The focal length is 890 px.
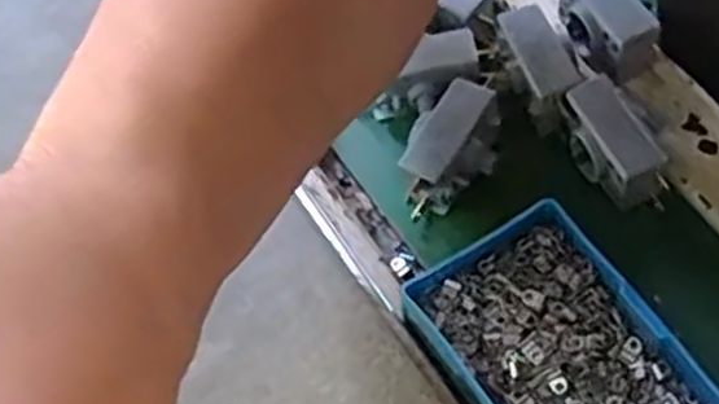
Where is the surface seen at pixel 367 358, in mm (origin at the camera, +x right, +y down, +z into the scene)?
(3, 54, 305)

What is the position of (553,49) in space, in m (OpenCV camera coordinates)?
(0.080, -0.062, 0.362)

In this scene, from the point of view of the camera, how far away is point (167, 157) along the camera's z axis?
14.8 centimetres

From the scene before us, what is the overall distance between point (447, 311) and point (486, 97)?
3.51 inches

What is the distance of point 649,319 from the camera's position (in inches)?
11.82

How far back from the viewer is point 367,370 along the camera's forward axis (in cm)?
30.2

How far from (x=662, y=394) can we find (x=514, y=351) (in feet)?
0.178

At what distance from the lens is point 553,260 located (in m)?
0.329

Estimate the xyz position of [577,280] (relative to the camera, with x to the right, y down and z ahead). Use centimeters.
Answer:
(8.1, 2.9, 32.4)

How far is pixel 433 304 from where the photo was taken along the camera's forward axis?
1.069ft

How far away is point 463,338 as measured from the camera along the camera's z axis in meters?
0.321

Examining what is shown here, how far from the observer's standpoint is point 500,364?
31.6 centimetres

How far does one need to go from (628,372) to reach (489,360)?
51 millimetres

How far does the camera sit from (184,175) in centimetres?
14.8

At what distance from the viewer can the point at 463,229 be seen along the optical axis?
1.195 ft

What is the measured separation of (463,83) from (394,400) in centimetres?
13.5
